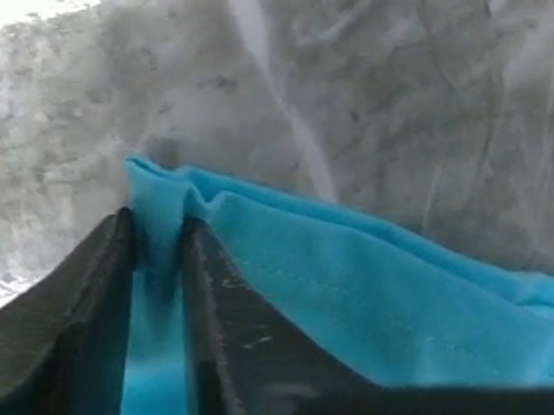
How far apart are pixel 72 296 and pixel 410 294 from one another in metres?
0.078

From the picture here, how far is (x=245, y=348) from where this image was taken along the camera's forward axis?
8.6 centimetres

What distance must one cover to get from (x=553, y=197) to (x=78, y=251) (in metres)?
0.092

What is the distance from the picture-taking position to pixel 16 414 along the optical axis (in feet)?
0.199

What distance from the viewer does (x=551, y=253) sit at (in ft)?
0.529

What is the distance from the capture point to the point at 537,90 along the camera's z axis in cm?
15.0

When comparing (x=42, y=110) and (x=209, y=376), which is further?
(x=42, y=110)

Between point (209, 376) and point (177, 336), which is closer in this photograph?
point (209, 376)

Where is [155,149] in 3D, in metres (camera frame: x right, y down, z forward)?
(-0.023, -0.011, 0.148)

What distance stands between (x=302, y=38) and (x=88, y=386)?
0.254 feet

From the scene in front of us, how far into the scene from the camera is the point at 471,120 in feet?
0.494

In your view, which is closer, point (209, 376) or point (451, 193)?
point (209, 376)

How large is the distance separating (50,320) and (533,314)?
0.338 feet

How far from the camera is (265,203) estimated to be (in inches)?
5.97

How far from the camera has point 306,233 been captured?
152 mm

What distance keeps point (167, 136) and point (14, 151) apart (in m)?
0.030

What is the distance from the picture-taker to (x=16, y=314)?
9.3 cm

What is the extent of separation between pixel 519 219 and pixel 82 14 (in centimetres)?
9.3

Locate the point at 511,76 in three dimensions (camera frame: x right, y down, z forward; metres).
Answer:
(0.043, -0.025, 0.148)

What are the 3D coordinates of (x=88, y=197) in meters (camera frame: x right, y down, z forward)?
(-0.037, -0.002, 0.150)

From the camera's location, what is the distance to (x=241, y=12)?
14.0 cm
